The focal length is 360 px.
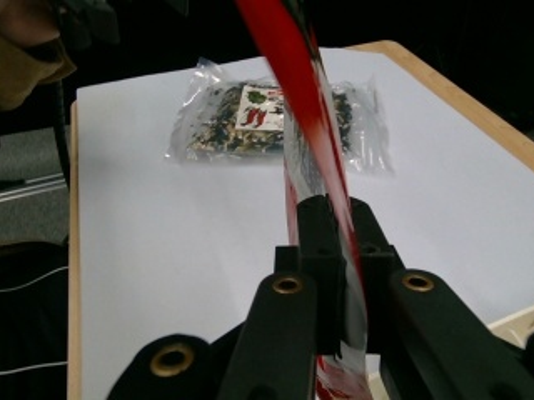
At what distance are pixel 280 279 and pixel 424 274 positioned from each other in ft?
0.096

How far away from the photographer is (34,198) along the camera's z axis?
4.691 feet

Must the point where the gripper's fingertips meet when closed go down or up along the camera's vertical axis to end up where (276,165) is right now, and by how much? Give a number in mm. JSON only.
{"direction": "up", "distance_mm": 48}

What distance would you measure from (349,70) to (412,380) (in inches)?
23.38

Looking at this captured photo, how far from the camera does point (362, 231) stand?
89 mm

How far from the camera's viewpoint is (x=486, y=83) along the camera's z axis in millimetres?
1482

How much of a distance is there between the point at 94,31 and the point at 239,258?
0.703ft

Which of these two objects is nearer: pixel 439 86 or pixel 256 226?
pixel 256 226

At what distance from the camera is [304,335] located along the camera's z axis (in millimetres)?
57

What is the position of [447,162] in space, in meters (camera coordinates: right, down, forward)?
(0.221, -0.046, 0.425)

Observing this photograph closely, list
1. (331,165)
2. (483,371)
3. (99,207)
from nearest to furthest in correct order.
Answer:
(483,371) → (331,165) → (99,207)

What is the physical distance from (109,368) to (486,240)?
356 mm

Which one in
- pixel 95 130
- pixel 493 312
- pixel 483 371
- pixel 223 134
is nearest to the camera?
pixel 483 371

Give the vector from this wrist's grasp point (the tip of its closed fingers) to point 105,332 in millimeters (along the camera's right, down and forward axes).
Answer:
(-149, 102, 196)

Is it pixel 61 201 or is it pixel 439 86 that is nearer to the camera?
pixel 439 86

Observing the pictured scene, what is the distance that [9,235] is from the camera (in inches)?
51.81

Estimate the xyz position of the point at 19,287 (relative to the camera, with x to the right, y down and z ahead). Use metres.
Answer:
(-0.275, 0.098, 0.427)

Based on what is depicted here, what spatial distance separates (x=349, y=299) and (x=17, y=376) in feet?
1.274

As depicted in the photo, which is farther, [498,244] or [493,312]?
[498,244]

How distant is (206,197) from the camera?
40.7cm

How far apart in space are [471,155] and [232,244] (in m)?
0.313

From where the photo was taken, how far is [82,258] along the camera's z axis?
14.22 inches

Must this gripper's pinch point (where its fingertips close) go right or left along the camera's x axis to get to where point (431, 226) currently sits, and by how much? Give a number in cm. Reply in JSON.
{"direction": "right", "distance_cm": 15.2}

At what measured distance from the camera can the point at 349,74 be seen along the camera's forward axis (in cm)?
58.2

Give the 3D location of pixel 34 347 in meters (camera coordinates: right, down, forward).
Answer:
(-0.232, 0.148, 0.382)

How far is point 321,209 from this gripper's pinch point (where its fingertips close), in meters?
0.012

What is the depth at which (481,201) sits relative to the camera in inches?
15.02
